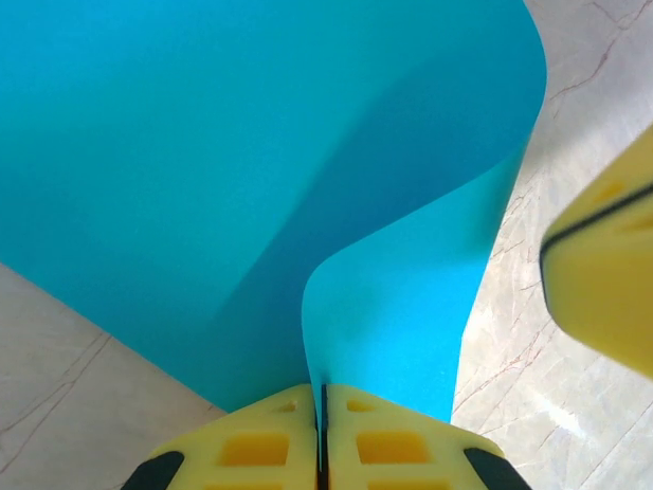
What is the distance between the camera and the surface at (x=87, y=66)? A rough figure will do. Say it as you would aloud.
Six centimetres
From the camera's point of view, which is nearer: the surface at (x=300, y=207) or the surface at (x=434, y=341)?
The surface at (x=300, y=207)
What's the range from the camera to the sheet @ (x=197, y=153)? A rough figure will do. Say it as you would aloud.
Seven centimetres
